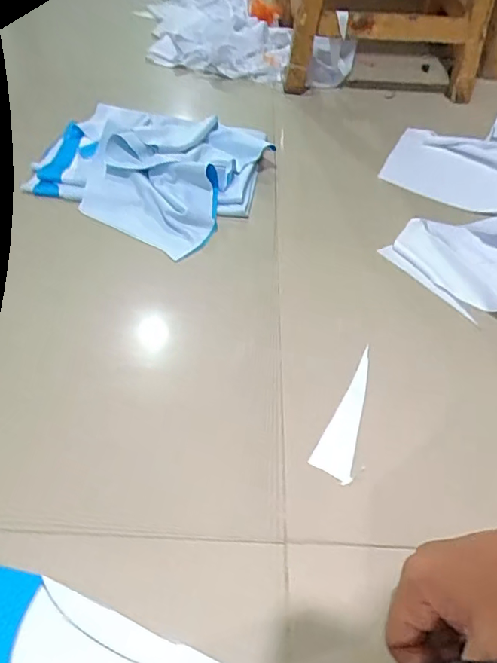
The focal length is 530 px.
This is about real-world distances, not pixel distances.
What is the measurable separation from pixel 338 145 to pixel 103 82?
505 millimetres

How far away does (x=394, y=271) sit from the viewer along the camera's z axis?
0.63 meters

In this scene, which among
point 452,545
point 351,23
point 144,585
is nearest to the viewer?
point 452,545

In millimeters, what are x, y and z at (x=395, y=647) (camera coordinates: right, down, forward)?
(89, 191, 322)

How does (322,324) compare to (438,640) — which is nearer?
(438,640)

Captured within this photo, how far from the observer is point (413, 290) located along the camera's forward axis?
2.022 feet

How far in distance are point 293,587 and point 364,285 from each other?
356mm

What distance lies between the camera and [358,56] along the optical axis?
3.071ft

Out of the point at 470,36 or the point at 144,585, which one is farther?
the point at 470,36

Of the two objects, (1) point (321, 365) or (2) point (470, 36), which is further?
(2) point (470, 36)

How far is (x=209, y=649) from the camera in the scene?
355mm

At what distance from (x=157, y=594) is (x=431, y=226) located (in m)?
0.52

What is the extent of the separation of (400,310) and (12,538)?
1.474ft

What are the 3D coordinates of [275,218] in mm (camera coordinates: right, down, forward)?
(35, -144, 683)

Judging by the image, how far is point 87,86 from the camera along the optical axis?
1.03 metres

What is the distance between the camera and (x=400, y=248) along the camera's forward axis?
0.64 meters

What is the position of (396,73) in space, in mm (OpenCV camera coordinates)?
(278, -485, 1002)

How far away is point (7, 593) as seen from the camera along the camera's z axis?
37.0 cm

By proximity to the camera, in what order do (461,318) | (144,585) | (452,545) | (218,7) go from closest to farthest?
(452,545), (144,585), (461,318), (218,7)

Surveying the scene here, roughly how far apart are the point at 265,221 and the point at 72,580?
18.07 inches

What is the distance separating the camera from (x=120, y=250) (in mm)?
680

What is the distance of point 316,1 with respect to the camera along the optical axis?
0.76 metres

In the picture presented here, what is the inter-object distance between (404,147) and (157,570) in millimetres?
710
